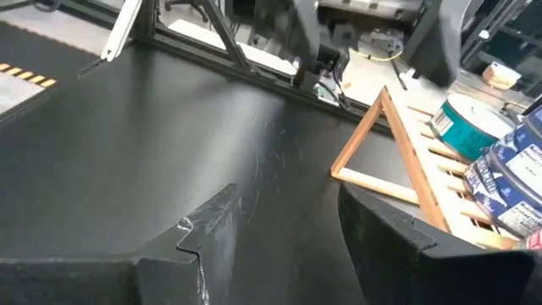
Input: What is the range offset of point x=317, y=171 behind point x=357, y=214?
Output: By about 0.370m.
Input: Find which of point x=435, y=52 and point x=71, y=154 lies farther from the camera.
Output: Point x=71, y=154 is deeper.
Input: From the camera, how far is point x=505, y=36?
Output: It's roughly 3.434m from the lens.
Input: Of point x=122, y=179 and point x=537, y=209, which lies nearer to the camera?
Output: I'd say point x=537, y=209.
